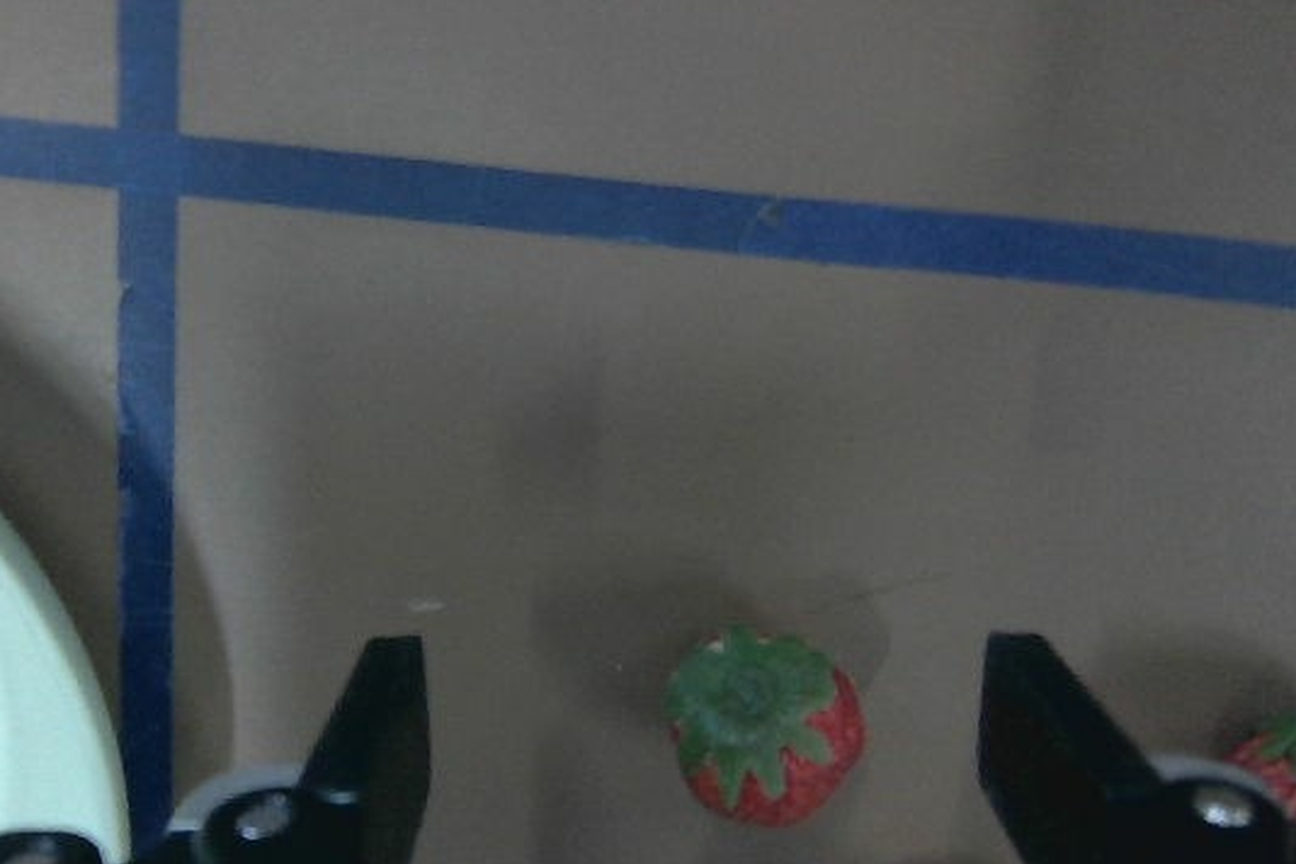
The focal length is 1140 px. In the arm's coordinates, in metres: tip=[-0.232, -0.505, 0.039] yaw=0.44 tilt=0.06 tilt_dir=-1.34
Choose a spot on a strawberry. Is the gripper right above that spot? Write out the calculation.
Strawberry: pixel (765, 712)
Spot straight below the gripper: (694, 580)
Error right in the image ≈ 0.010 m
Error up in the image ≈ -0.011 m
Image right, in the arm's axes = (cos(yaw), sin(yaw)) = (cos(0.44), sin(0.44)) = (0.905, 0.426)
Image up, in the arm's axes = (-sin(yaw), cos(yaw)) = (-0.426, 0.905)
Move = error right × image right + error up × image up = 0.010 × (0.905, 0.426) + (-0.011) × (-0.426, 0.905) = (0.014, -0.006) m
Target = tip + move = (-0.232, -0.505) + (0.014, -0.006) = (-0.218, -0.511) m
Length of the move = √(0.014² + (-0.006)²) = 0.015 m
Lined up (within 0.02 m)? 0.015 < 0.02, so yes
